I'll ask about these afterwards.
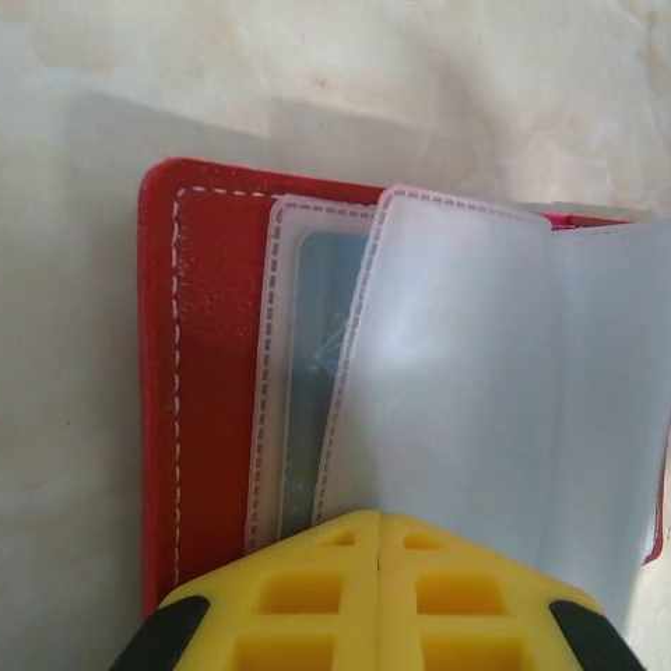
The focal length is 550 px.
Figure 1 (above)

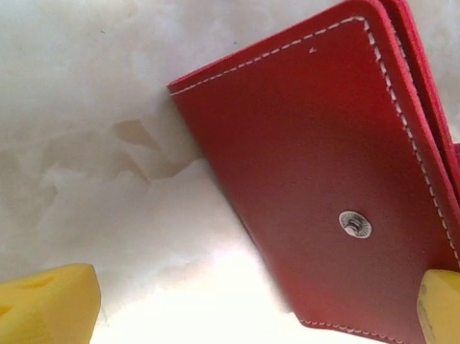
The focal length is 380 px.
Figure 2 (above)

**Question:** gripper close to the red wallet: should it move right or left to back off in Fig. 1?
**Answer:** Right

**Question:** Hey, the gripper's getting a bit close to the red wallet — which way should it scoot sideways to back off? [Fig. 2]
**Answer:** Left

